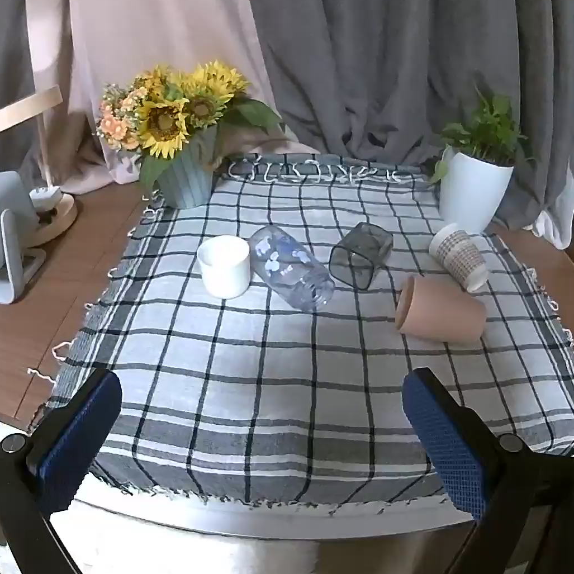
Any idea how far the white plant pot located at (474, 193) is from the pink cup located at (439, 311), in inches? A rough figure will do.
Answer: 12 inches
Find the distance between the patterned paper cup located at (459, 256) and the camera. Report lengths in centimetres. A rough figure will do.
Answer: 45 centimetres
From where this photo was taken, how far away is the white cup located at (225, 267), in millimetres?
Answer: 423 millimetres
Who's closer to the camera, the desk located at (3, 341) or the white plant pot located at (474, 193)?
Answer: the desk
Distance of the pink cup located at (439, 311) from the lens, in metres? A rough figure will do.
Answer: 0.36 metres
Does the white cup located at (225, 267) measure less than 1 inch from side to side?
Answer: no
